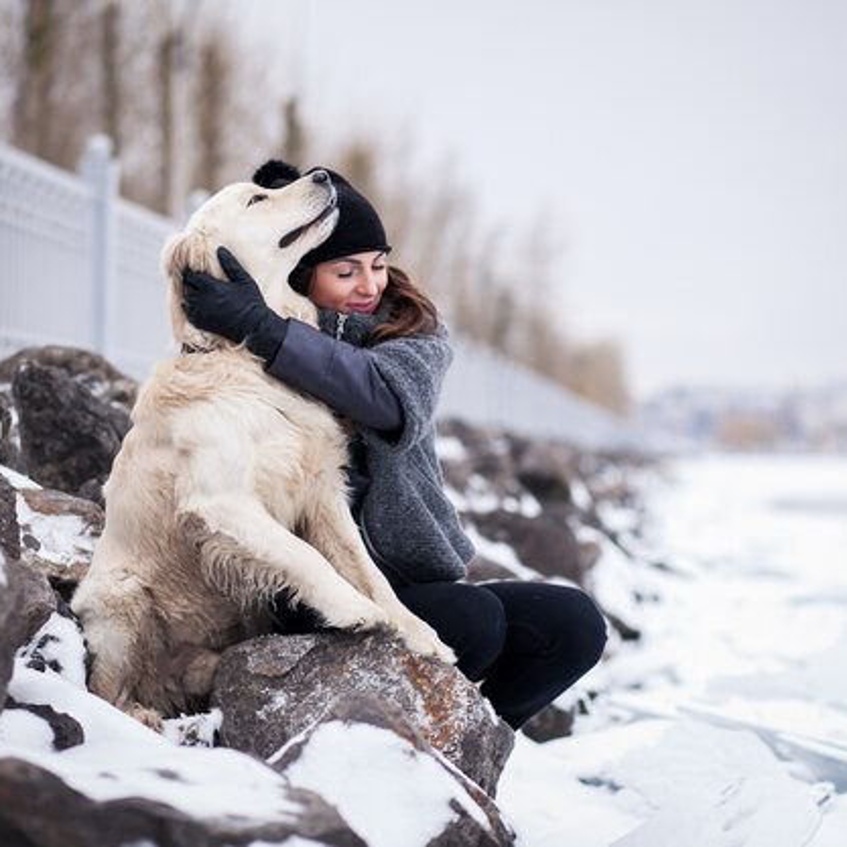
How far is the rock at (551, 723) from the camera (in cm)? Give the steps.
Edges: (522, 731), (575, 717)
Actual size ≈ 21.9 cm
Size in the image = √((575 - 522)² + (731 - 717)²) = 55 px
Focal length ≈ 1180 px
Distance = focal length · actual size / size in the image = 1180 · 21.9 / 55 = 469.9 cm
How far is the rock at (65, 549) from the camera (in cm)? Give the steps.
Edges: (63, 492), (64, 597)
Actual size ≈ 35.6 cm
Size in the image = √((64 - 63)² + (597 - 492)²) = 105 px
Distance = focal length · actual size / size in the image = 1180 · 35.6 / 105 = 400.1 cm
